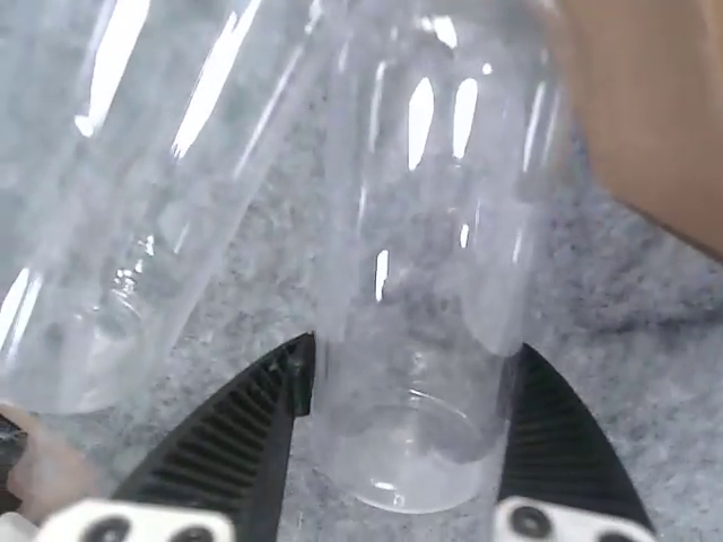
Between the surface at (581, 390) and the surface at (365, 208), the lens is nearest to the surface at (365, 208).
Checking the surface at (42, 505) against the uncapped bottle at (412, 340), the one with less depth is the uncapped bottle at (412, 340).
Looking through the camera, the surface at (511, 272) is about 12.5 cm away.
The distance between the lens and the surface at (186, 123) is 11.5 cm.
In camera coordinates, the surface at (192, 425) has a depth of 9.4 cm.
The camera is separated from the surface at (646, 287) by 13.2 cm.
